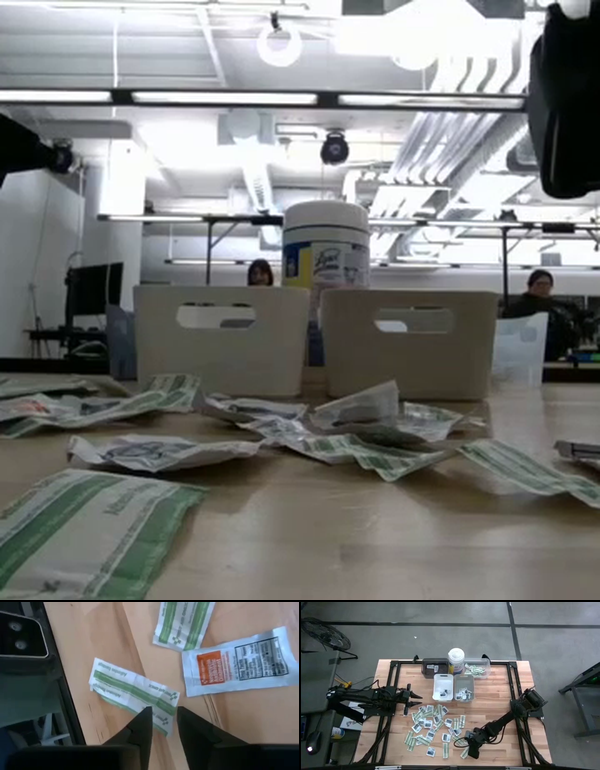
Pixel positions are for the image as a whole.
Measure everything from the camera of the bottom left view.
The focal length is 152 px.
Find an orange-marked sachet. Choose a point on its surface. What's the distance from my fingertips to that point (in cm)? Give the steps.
Where the fingertips would meet: at (167, 711), depth ~ 10.9 cm
Orange-marked sachet: at (233, 660), depth ~ 9.2 cm
Forward = object depth - fingertip depth = 9.2 - 10.9 = -1.7 cm
Right of the fingertips ~ 3.9 cm
Down from the fingertips ~ -3.4 cm
Distance = sqrt(forward**2 + right**2 + down**2) = sqrt((-1.7)**2 + 3.9**2 + (-3.4)**2) = 5.4 cm
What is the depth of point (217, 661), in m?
0.096
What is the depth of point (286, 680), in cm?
8.2
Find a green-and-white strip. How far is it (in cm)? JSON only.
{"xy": [126, 688], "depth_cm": 12.8}
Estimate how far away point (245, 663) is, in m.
0.090
